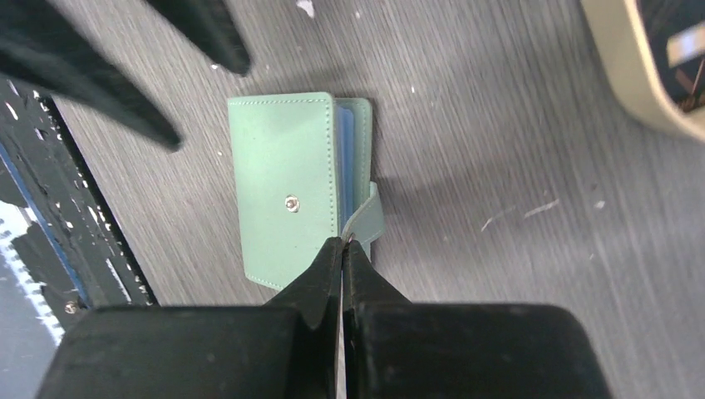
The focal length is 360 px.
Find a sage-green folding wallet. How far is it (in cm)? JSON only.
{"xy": [302, 133], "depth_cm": 16.6}
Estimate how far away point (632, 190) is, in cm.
16.1
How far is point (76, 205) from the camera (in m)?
0.264
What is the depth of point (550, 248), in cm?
17.9
